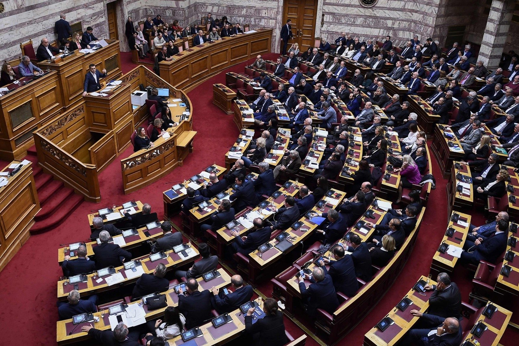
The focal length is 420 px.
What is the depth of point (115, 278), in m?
7.199
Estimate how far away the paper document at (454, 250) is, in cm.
770.7
